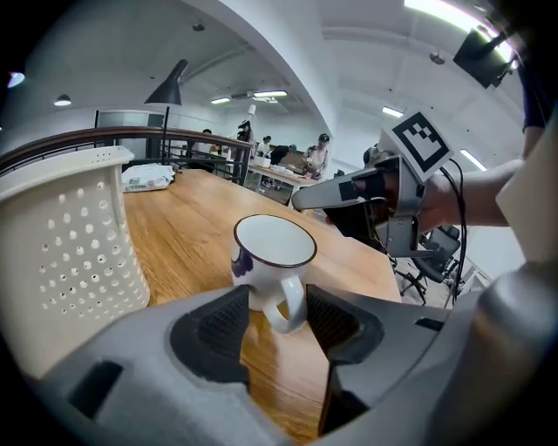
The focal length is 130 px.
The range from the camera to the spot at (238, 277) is 10 cm.
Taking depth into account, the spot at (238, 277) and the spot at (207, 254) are 12 cm apart.
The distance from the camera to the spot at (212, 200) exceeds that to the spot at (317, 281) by 16 cm.
